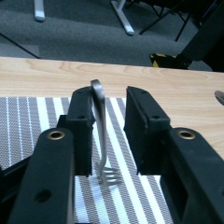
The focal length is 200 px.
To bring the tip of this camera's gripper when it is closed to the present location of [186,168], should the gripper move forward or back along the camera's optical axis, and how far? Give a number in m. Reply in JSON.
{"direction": "back", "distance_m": 0.046}

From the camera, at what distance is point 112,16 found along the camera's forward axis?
1974mm

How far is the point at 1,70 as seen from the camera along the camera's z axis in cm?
27.8

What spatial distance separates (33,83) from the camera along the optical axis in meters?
0.286

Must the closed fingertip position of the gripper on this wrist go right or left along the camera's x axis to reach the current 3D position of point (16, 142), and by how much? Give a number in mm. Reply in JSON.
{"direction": "left", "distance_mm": 108}

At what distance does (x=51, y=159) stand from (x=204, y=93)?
0.444 metres

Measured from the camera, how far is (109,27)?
1.827 m

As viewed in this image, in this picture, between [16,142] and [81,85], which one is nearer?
[16,142]

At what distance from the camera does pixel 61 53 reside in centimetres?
139.2

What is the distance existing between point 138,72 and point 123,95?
82 millimetres

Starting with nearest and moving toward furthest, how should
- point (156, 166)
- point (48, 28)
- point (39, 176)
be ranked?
point (39, 176), point (156, 166), point (48, 28)

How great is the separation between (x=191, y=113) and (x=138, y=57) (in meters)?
1.399

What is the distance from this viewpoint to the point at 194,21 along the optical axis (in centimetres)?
260.5

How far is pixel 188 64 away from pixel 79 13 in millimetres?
1034

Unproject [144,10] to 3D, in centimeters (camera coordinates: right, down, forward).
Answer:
(35.9, -114.7, 231.8)

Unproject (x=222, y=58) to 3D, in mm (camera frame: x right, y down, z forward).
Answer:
(771, -376, 1472)

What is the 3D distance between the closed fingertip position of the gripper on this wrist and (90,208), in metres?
0.155

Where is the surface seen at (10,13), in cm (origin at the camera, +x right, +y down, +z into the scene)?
(-75.4, -73.3, 144.7)

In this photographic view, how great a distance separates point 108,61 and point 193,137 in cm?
150.7

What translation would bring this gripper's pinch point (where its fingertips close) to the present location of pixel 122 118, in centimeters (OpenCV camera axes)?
(1.9, 1.4, 20.4)

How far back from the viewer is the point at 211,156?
0.213 ft

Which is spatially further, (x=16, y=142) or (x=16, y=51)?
(x=16, y=51)

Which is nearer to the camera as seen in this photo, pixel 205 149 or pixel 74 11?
pixel 205 149

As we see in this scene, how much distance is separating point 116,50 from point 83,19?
0.437 m

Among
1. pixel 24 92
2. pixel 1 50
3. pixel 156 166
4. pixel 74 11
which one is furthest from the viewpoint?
pixel 74 11

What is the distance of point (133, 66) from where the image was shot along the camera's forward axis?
404 mm

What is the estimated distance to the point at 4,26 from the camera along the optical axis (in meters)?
1.345
